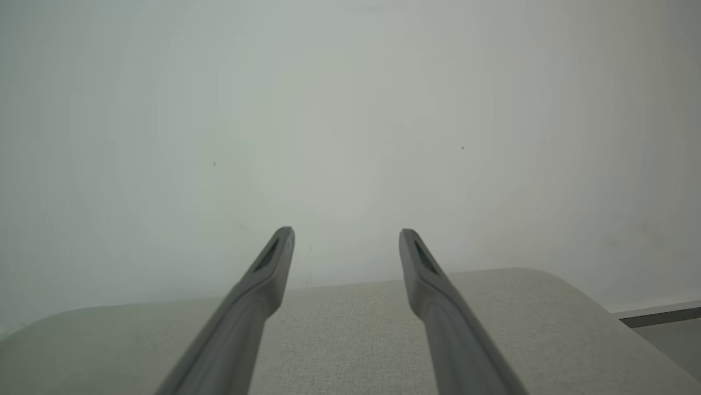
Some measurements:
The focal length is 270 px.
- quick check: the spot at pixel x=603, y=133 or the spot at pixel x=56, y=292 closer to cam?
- The spot at pixel x=603, y=133 is nearer.
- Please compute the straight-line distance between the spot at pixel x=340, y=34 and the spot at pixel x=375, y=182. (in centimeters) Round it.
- Somewhere around 31 cm.
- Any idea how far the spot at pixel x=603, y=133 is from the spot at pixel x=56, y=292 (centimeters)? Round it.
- 149 cm
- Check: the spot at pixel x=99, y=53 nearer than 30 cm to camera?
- no
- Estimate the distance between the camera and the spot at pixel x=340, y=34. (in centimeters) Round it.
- Approximately 53 cm.
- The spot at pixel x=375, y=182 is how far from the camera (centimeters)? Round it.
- Looks like 61 cm.
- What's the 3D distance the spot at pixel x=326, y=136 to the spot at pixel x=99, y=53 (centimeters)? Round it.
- The distance is about 53 cm.
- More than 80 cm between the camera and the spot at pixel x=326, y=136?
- no
